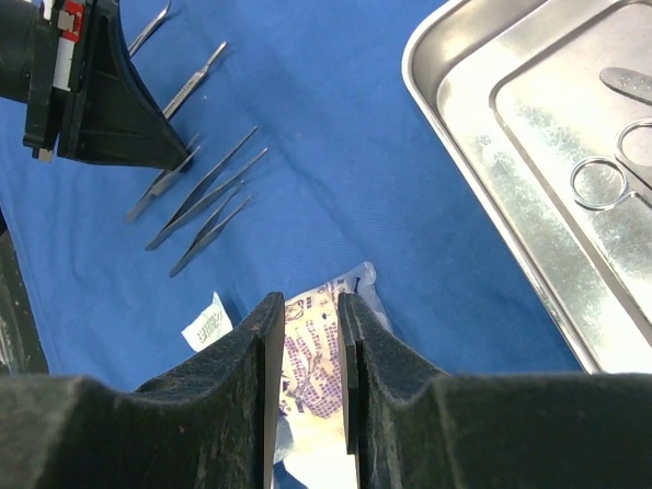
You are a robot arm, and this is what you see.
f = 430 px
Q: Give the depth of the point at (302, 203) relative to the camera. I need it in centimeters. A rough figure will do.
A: 29 centimeters
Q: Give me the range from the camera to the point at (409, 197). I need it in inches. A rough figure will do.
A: 10 inches
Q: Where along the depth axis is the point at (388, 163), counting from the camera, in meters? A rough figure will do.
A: 0.27 meters
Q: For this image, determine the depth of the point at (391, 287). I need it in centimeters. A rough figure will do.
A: 26 centimeters
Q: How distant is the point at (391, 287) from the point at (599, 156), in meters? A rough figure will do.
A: 0.13 meters
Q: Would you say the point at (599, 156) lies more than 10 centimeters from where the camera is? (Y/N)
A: Y
